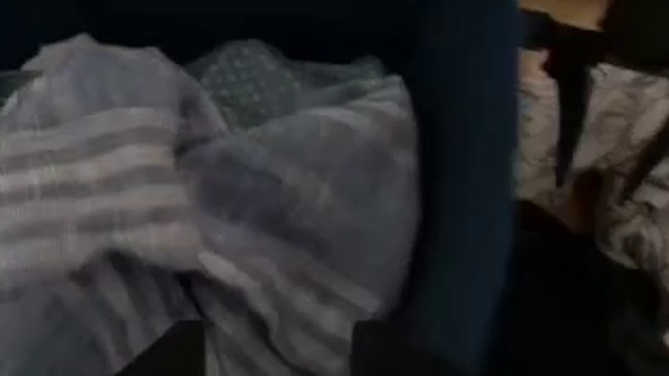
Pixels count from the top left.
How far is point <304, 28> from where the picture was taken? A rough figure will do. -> 42 cm.
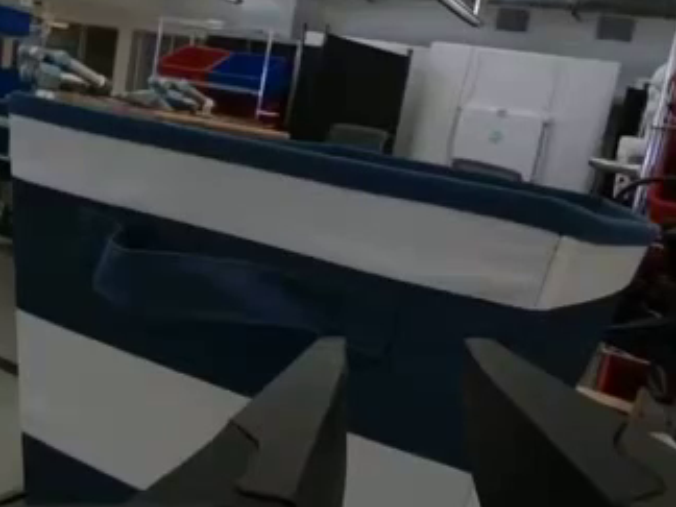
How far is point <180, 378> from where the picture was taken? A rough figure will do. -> 27 cm.
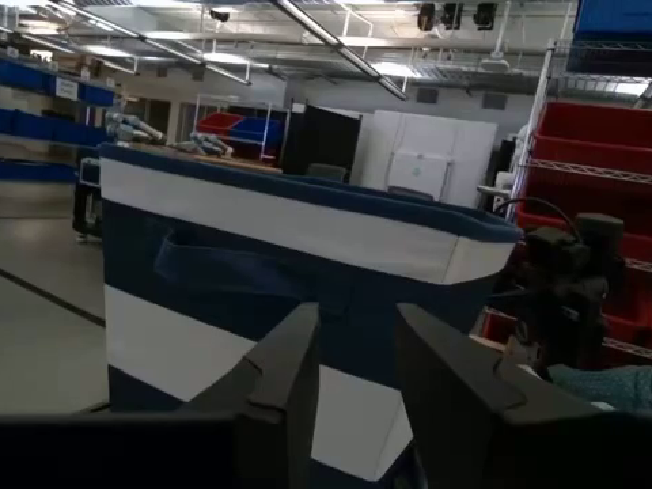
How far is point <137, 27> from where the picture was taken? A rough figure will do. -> 522 cm.
